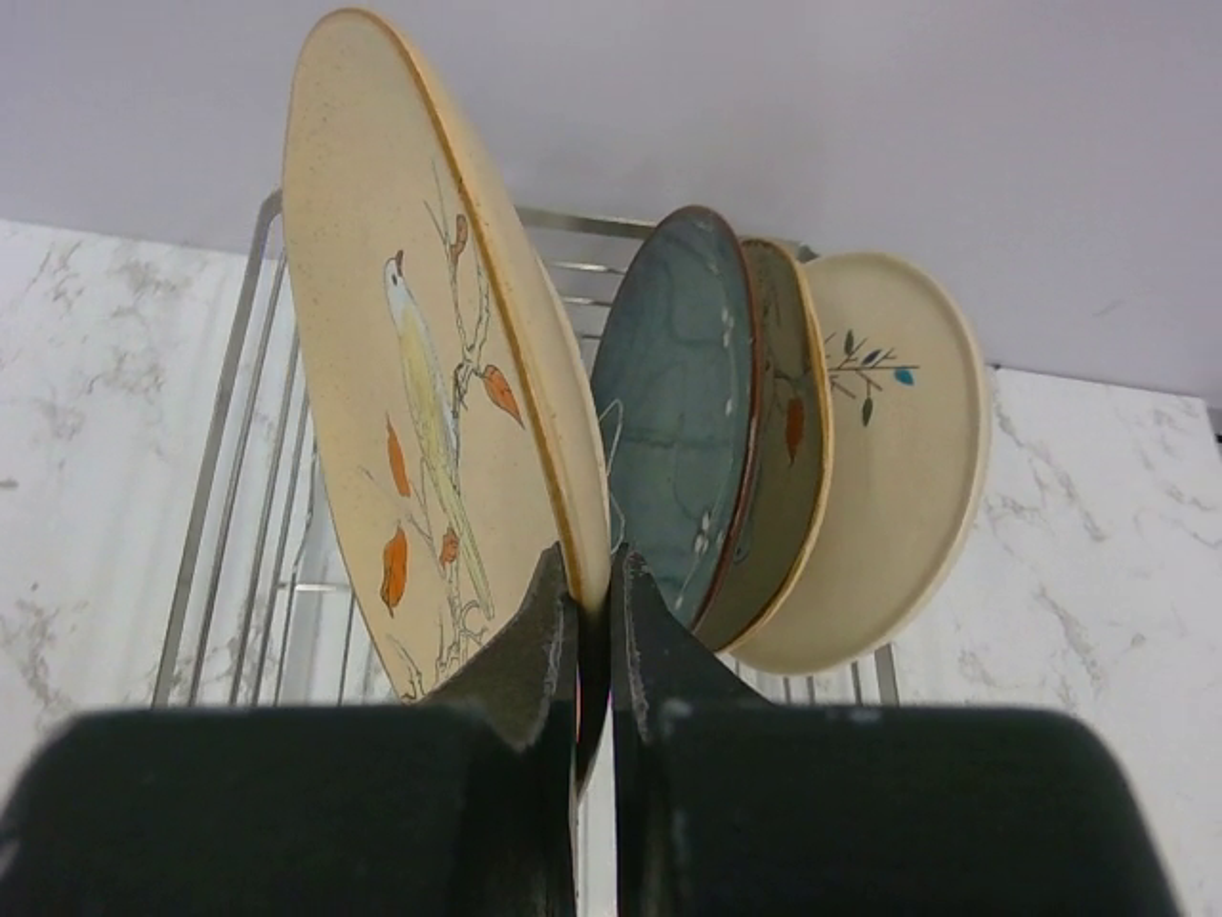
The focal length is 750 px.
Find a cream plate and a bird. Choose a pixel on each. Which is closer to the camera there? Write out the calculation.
Cream plate: at (909, 396), depth ≈ 32.0 cm
Bird: at (434, 425), depth ≈ 20.3 cm
Comparison: 20.3 < 32.0
Closer to the camera: bird
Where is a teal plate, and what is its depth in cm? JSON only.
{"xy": [676, 367], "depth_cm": 33.0}
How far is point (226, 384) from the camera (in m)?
0.45
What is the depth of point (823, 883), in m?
0.03
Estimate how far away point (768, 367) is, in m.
0.29
